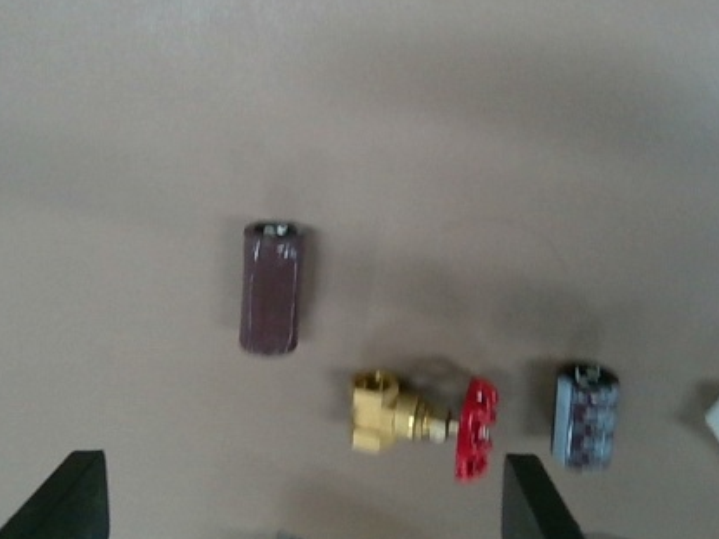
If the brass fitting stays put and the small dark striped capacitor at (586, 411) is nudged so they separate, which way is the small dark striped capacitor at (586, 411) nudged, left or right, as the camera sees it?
right

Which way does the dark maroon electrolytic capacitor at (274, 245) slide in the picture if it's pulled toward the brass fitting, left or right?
right

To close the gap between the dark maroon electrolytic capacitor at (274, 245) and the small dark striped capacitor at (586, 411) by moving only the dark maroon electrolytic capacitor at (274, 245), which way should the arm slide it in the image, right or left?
right

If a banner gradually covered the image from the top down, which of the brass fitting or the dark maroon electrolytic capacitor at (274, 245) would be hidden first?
the dark maroon electrolytic capacitor

